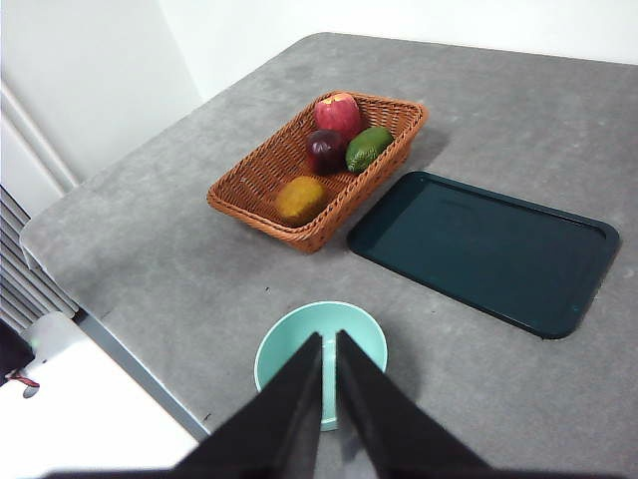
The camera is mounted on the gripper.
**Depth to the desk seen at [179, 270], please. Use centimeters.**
59.6 cm

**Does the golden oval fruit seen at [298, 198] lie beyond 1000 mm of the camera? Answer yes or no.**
no

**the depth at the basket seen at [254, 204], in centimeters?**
64.2 cm

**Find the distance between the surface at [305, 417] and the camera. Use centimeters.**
8.8 cm

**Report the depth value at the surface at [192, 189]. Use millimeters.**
724 mm

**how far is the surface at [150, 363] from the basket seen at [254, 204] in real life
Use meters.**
0.253 m

